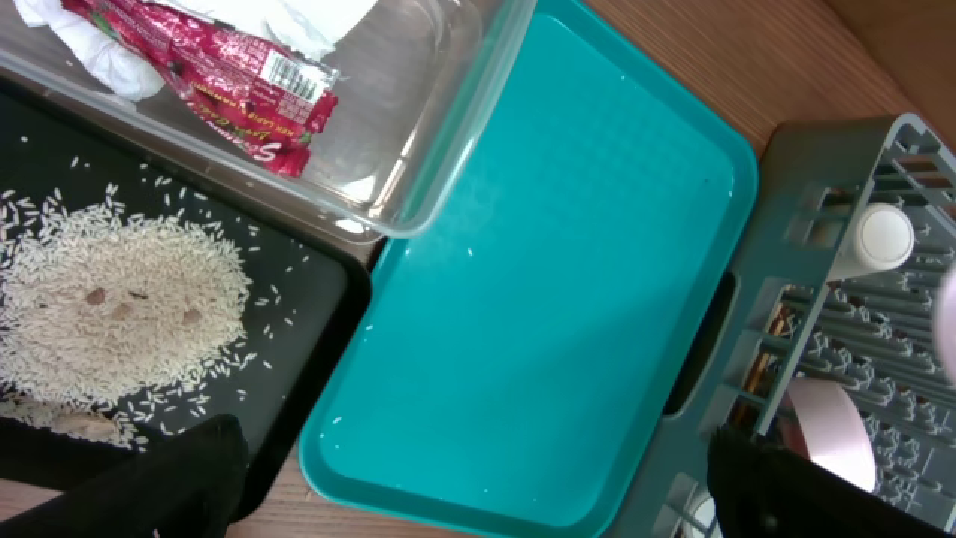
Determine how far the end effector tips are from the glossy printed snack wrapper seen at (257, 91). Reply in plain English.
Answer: Straight-line range from the fingertips to the glossy printed snack wrapper seen at (257, 91): 25.4 cm.
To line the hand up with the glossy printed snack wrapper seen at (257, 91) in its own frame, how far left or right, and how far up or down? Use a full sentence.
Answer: It's 12.5 cm left and 4.3 cm up in the gripper's frame.
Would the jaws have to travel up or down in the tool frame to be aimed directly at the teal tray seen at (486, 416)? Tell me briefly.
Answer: Shift down.
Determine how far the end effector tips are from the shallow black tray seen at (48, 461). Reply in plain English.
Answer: Straight-line range from the fingertips to the shallow black tray seen at (48, 461): 33.0 cm.
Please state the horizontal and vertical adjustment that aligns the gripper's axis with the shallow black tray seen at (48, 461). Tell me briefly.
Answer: Move 25.7 cm left and 15.6 cm down.
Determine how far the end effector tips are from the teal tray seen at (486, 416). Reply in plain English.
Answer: Straight-line range from the fingertips to the teal tray seen at (486, 416): 31.8 cm.
